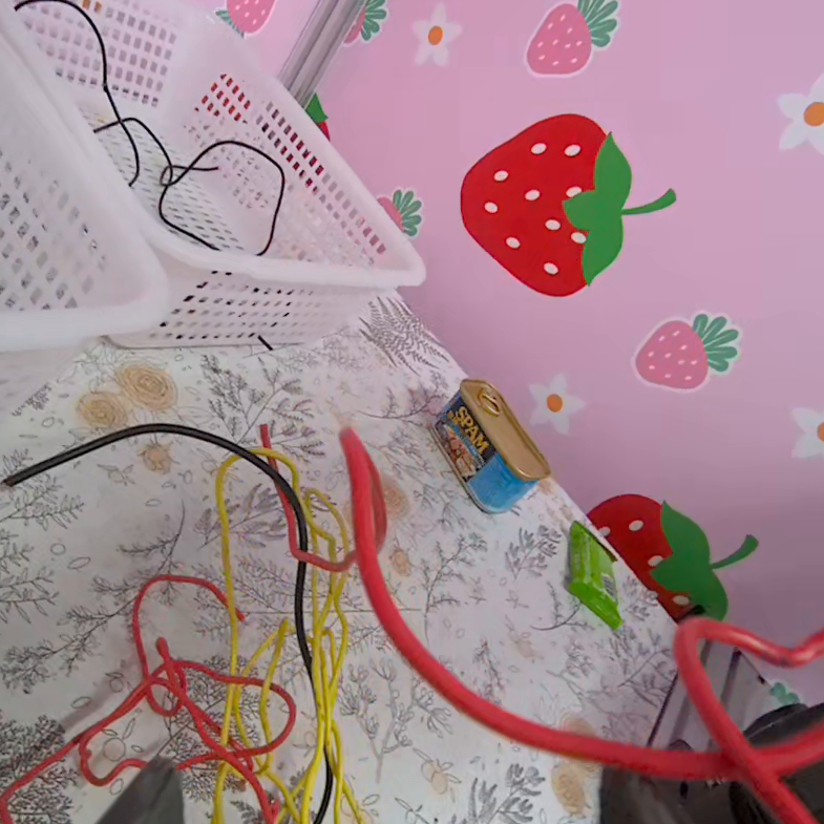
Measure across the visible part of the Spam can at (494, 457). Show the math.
Actual size ≈ 9.5 cm
Edges: (453, 398), (522, 498)
Size in the image = √((522 - 453)² + (498 - 398)²) = 121 px
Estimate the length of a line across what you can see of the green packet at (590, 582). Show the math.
Actual size ≈ 7.7 cm
Edges: (582, 524), (596, 616)
Size in the image = √((596 - 582)² + (616 - 524)²) = 93 px
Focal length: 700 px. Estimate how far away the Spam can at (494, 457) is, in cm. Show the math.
Depth = focal length · actual size / size in the image = 700 · 9.5 / 121 = 55.0 cm
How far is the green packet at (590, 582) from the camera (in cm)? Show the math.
Depth = focal length · actual size / size in the image = 700 · 7.7 / 93 = 58.0 cm
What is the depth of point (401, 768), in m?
0.368
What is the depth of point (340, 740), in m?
0.356
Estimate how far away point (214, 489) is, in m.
0.416
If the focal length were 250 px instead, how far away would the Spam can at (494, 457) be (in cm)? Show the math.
Depth = focal length · actual size / size in the image = 250 · 9.5 / 121 = 19.6 cm
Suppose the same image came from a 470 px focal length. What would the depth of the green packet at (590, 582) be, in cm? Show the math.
Depth = focal length · actual size / size in the image = 470 · 7.7 / 93 = 38.9 cm
